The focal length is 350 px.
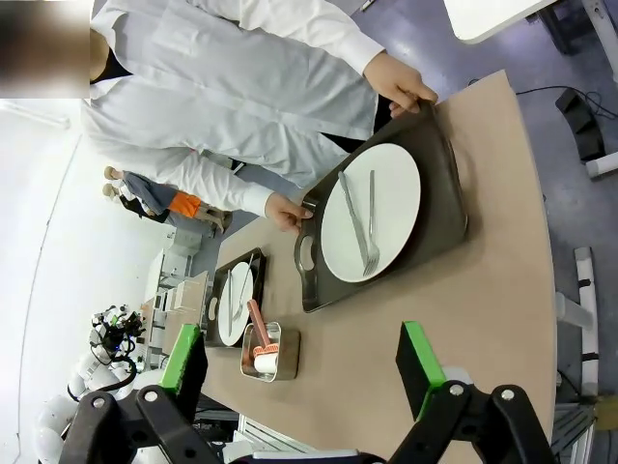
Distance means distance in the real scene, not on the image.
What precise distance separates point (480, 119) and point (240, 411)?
88.3cm

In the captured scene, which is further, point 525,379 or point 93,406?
point 525,379

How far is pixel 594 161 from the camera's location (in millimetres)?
887

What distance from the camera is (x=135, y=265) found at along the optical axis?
4707mm

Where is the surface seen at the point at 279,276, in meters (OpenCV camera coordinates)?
(-0.079, 0.101, 0.874)

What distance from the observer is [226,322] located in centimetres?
105.5

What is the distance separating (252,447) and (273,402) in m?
0.440

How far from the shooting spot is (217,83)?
2.032 feet

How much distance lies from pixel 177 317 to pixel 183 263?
3.074 metres

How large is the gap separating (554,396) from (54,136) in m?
5.619

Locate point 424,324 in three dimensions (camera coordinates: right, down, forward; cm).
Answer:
(16.2, 12.5, 47.1)

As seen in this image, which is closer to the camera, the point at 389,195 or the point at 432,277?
the point at 432,277

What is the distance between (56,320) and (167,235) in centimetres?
214.7

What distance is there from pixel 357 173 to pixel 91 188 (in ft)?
16.140

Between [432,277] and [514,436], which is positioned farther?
[432,277]

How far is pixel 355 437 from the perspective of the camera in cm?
50.5

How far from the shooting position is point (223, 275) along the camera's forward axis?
1.225m

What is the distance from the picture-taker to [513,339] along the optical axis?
0.351 m

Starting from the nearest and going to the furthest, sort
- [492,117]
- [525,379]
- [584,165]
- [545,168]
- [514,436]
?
[514,436] → [525,379] → [492,117] → [584,165] → [545,168]

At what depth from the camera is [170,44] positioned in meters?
0.546

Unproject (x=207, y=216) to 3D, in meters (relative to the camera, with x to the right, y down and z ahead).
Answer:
(-1.392, -0.278, 4.555)

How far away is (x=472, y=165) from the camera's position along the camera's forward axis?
47.0 cm

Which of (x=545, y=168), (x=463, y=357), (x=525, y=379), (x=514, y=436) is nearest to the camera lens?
(x=514, y=436)
